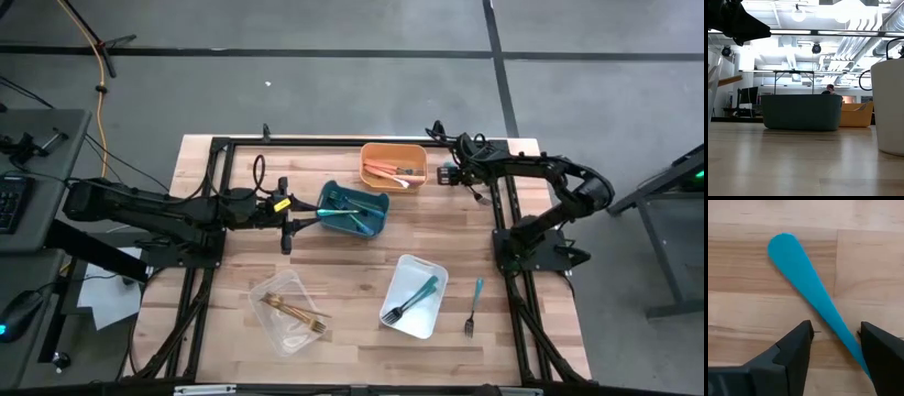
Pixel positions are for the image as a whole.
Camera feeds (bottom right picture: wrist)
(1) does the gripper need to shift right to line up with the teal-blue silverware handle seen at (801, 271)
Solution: no
